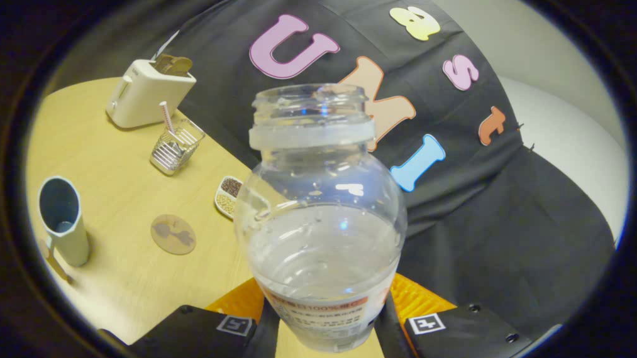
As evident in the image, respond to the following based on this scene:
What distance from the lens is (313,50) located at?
629 mm

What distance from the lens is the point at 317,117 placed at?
2.51 inches

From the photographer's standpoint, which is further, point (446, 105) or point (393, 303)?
point (446, 105)

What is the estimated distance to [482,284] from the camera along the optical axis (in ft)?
1.968

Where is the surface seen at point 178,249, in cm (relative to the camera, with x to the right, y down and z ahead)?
(-22.7, 12.4, 25.5)

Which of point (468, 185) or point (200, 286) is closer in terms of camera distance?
point (200, 286)

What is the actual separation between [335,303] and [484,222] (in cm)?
109.7

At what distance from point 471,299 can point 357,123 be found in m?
1.093

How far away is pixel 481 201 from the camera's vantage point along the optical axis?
836mm

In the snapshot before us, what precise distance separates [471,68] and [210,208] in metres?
1.261

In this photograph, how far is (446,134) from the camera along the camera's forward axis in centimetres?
79.4

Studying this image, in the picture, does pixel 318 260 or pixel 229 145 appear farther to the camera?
pixel 229 145

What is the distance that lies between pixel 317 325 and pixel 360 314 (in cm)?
2.0

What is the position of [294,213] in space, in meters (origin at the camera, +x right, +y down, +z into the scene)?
(-0.008, 0.013, 0.067)

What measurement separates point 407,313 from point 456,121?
1001mm

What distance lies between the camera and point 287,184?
69 millimetres

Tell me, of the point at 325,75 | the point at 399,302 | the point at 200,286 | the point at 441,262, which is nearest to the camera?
the point at 399,302

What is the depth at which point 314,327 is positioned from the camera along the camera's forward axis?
0.236 feet

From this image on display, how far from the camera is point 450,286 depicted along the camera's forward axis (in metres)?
0.698

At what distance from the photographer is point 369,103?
720mm

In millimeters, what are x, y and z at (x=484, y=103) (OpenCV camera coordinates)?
(853, -478, 746)

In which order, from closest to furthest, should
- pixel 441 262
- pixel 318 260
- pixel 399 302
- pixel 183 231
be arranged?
1. pixel 318 260
2. pixel 399 302
3. pixel 183 231
4. pixel 441 262

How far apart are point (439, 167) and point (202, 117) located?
3.485 feet
